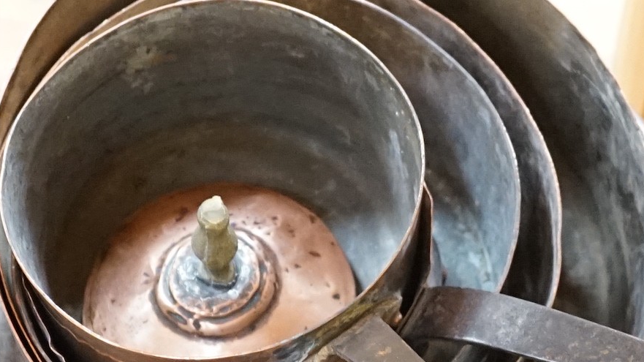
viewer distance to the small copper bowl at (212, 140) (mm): 852
